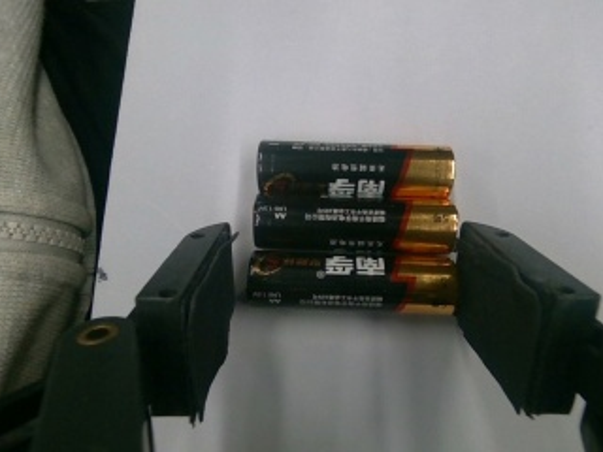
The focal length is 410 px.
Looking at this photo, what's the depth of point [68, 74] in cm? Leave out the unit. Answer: 20.4
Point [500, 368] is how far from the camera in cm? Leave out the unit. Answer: 7.2
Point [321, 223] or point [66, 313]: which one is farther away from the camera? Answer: point [66, 313]
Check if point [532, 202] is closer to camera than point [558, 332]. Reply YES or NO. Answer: NO
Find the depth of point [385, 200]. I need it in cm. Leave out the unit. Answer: 10.0
